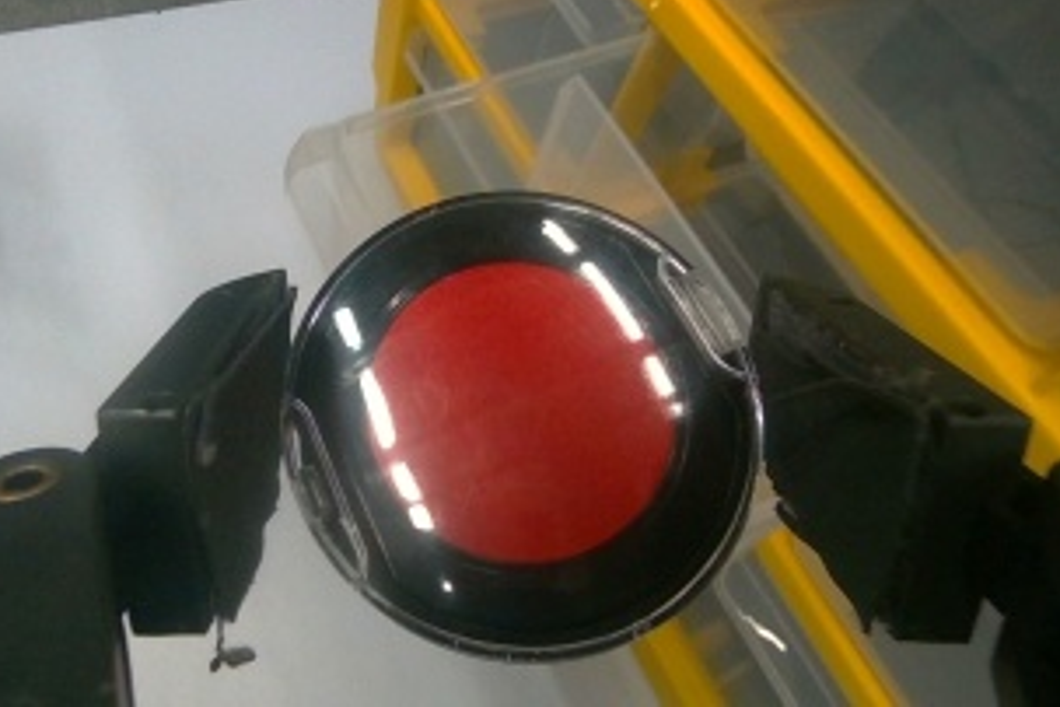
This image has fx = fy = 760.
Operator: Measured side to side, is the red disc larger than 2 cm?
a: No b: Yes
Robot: b
